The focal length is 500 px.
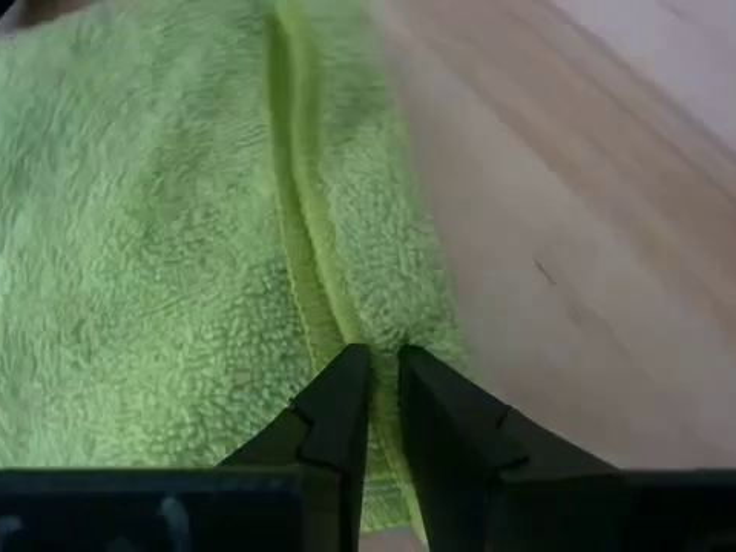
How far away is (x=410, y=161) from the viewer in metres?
0.123

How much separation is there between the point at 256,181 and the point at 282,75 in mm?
32

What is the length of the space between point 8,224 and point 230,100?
70 millimetres

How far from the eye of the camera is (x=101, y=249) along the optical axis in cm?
12.5

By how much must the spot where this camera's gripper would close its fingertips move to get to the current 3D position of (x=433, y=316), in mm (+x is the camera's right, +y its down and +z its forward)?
(11, -11, 2)

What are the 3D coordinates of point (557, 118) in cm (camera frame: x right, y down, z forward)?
(4.4, -3.7, 11.8)

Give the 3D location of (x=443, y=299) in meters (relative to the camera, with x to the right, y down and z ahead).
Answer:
(0.017, 0.005, 0.112)

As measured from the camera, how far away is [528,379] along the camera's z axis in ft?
0.329

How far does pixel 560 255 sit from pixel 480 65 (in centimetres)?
5.2

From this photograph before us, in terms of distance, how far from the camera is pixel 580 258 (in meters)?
0.108

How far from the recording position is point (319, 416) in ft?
0.233

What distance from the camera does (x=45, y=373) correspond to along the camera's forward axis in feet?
0.389

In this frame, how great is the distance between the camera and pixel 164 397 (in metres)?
0.111

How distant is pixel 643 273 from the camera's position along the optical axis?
10.5 cm

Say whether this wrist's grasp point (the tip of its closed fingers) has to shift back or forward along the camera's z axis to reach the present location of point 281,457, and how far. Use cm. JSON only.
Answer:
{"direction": "back", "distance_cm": 5.0}

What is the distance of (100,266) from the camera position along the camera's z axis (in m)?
0.124

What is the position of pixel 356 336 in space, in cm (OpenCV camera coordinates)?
(-0.3, 1.4, 11.2)

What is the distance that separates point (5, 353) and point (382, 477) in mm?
100

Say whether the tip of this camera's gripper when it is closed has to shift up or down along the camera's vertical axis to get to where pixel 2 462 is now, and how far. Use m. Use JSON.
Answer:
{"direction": "down", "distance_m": 0.025}

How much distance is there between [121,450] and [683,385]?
11.8 cm

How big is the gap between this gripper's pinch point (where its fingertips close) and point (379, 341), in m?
0.006

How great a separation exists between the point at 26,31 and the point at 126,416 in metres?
0.129
